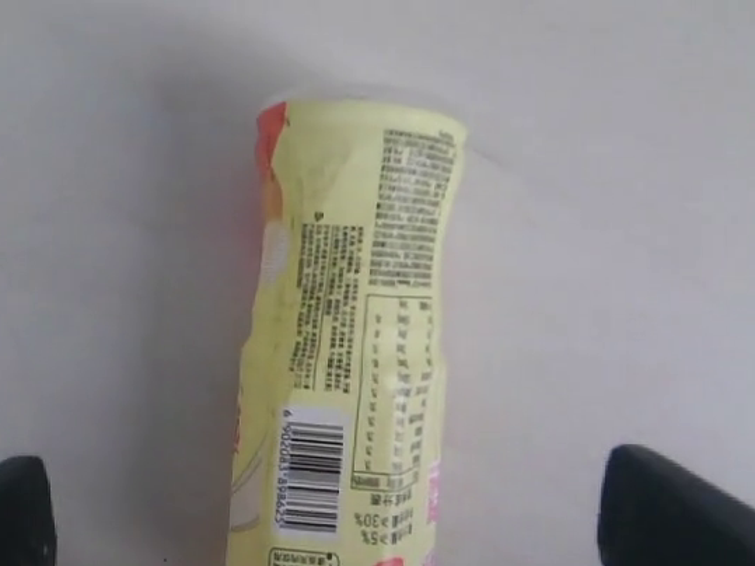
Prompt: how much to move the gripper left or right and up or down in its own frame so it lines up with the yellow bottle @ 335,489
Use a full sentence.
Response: To line the gripper up with the yellow bottle @ 335,489 in its own frame, it should move 0.004 m to the right and 0.038 m down.

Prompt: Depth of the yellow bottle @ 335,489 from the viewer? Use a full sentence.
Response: In camera coordinates, the yellow bottle @ 335,489 has a depth of 0.188 m.

